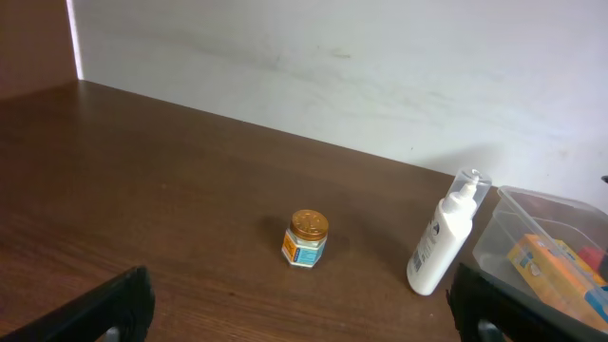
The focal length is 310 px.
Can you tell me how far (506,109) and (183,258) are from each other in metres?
0.576

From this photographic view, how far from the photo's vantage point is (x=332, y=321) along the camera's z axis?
0.277 metres

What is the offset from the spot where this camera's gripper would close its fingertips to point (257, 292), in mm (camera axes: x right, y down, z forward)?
(-44, 79, 192)

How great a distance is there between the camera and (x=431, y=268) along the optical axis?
1.010 feet

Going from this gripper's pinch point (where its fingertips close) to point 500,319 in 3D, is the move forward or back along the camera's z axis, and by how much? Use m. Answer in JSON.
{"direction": "back", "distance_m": 0.022}

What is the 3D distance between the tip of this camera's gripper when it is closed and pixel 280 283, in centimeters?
22.1

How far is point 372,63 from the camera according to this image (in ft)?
1.802

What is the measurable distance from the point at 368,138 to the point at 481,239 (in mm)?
282

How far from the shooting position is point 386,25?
0.518m

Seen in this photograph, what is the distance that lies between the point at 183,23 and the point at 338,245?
496mm

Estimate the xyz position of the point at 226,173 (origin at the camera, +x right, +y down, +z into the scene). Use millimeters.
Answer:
(-116, 2, 454)

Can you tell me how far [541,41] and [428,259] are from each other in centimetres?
43.7

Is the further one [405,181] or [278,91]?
[278,91]

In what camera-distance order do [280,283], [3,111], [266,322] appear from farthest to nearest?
[3,111]
[280,283]
[266,322]

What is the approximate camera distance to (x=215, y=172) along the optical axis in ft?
1.478

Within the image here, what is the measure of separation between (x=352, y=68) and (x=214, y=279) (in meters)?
0.431

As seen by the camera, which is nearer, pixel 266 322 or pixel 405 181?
pixel 266 322

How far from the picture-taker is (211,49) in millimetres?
585

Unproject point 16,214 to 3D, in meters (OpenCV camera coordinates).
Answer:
(-0.294, 0.043, 0.311)

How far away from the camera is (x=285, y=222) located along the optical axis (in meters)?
0.383

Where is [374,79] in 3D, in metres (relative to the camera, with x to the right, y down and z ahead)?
(0.126, -0.169, 0.561)

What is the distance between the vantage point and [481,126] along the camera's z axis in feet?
1.870

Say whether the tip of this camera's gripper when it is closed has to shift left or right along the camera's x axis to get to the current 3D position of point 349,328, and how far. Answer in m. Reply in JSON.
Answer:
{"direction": "right", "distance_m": 0.040}

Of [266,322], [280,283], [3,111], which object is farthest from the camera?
[3,111]

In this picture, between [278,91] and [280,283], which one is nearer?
[280,283]

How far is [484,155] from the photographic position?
59.4cm

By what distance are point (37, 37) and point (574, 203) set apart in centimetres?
88.7
